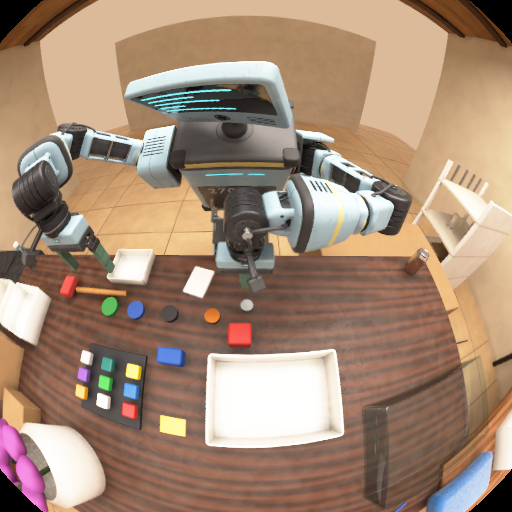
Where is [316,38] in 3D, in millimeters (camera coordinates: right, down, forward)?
(1461, -5252, 2610)

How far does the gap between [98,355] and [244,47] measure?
583.7cm

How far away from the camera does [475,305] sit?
4.246 feet

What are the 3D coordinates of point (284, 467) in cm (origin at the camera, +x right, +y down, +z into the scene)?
(6.9, 51.4, 28.9)

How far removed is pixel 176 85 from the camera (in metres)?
0.223

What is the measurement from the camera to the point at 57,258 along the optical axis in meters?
0.640

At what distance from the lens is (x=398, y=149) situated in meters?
4.245

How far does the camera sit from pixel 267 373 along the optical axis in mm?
450

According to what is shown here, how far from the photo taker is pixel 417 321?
1.731ft

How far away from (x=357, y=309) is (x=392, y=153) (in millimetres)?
5345

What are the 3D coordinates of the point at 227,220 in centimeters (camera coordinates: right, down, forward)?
(-4.0, -5.0, 27.9)

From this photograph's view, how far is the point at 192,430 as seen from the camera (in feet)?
1.133

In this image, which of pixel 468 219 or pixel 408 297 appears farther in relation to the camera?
pixel 468 219

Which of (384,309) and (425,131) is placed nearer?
(384,309)

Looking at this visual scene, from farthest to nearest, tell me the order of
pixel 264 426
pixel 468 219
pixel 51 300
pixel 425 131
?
pixel 425 131 > pixel 468 219 > pixel 51 300 > pixel 264 426

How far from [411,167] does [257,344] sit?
370.0 centimetres

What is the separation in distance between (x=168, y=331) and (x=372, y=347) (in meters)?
0.602

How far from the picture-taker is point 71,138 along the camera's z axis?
0.280m

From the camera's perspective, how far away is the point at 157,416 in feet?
1.166

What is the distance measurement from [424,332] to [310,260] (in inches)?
20.32

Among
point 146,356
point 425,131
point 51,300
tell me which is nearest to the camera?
point 146,356

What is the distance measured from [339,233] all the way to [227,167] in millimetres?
355

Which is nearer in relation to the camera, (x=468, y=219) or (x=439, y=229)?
(x=439, y=229)
